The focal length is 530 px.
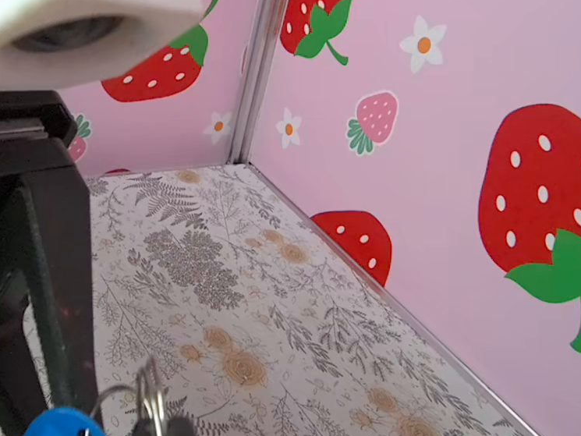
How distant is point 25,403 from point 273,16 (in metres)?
0.799

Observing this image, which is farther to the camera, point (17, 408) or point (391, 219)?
point (391, 219)

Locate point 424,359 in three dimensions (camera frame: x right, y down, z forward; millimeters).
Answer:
(137, 142, 660)

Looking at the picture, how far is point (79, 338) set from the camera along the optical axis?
0.387ft

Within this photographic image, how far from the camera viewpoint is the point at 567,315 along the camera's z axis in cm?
61.2

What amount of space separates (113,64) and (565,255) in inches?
23.58

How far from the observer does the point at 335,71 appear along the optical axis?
790 millimetres

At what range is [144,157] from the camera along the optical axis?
867 millimetres

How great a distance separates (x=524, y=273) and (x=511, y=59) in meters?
0.211

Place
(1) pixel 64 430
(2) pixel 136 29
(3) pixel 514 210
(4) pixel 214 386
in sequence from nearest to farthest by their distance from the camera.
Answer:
(2) pixel 136 29 < (1) pixel 64 430 < (4) pixel 214 386 < (3) pixel 514 210

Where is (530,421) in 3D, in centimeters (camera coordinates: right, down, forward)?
(23.6, 19.3, 65.2)

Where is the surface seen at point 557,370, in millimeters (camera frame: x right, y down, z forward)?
(253, 137, 625)

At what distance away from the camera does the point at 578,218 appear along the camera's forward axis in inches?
23.25

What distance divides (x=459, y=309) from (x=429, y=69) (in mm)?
269

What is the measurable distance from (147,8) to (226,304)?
577mm

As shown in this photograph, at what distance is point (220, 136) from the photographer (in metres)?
0.942

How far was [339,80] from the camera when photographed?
786 mm

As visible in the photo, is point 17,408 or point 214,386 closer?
point 17,408

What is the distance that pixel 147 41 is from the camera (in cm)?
7.9

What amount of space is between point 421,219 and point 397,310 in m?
0.111

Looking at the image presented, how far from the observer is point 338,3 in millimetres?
769

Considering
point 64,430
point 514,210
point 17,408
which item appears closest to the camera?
point 64,430
